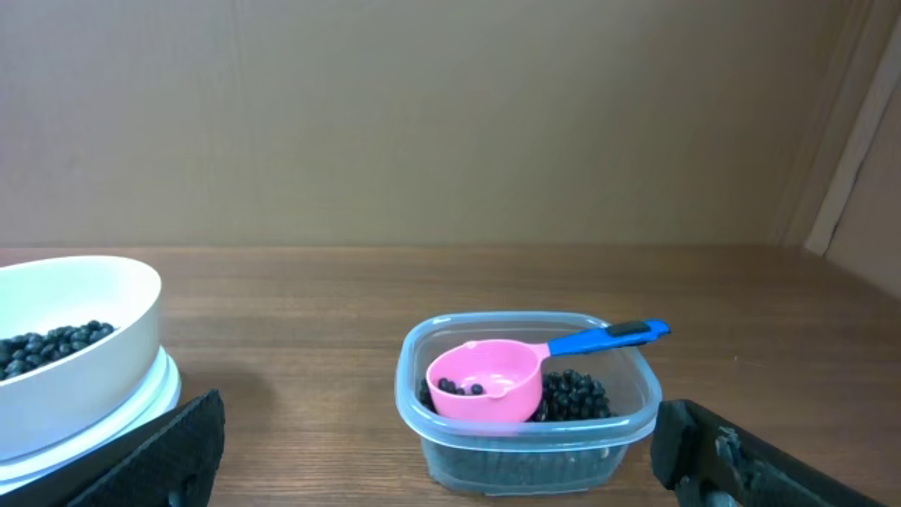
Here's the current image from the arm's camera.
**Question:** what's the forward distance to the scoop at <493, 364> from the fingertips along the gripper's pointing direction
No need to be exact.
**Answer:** Still 18 centimetres.

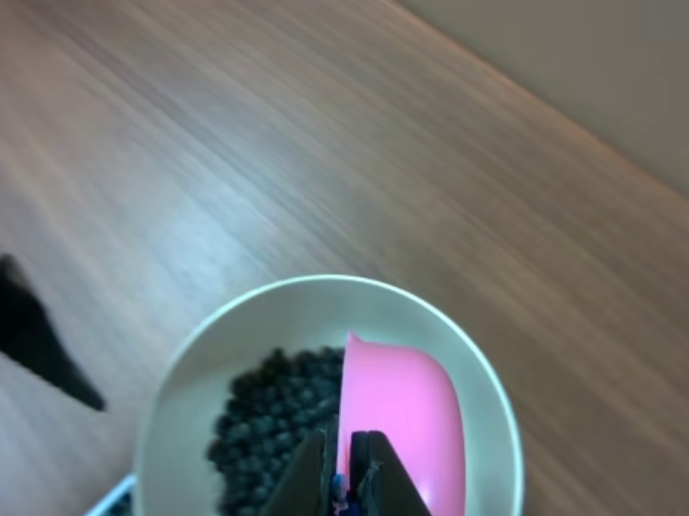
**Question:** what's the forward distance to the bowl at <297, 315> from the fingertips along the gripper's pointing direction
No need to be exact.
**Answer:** Still 16 centimetres.

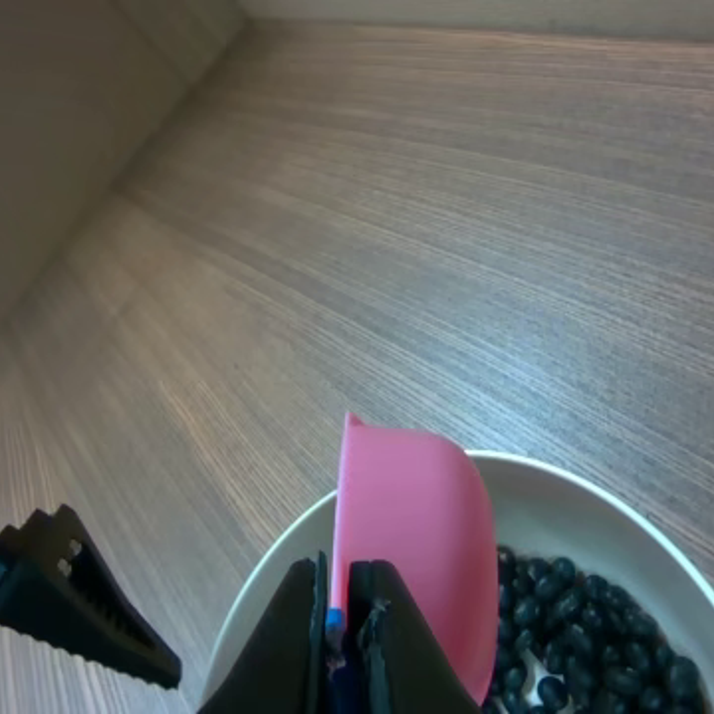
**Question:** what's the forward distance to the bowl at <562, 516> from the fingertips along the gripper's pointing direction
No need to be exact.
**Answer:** Still 9 centimetres.

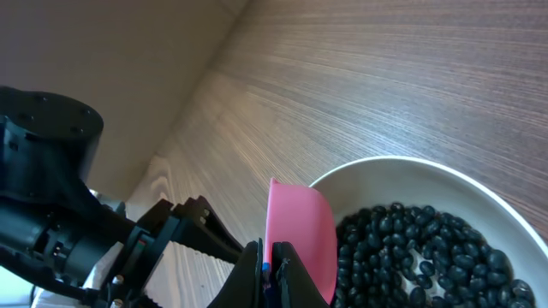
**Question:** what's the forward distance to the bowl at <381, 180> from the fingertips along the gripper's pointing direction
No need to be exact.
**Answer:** Still 10 centimetres.

